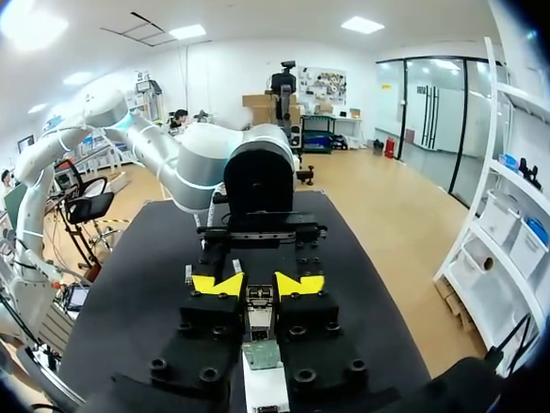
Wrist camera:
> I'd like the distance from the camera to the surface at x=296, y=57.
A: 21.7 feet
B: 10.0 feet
B
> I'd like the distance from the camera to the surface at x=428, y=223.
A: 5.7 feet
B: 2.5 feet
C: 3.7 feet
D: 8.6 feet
A
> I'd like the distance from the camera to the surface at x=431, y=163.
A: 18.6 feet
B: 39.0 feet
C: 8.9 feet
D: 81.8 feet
C
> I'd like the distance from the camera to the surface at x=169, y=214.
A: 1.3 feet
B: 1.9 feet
B
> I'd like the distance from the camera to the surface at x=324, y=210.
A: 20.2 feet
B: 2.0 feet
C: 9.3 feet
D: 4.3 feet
B
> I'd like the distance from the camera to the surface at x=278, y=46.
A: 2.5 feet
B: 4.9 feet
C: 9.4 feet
C
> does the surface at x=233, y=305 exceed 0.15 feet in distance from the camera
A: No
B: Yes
B
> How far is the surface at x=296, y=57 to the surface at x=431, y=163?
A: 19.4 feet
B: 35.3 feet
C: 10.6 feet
C
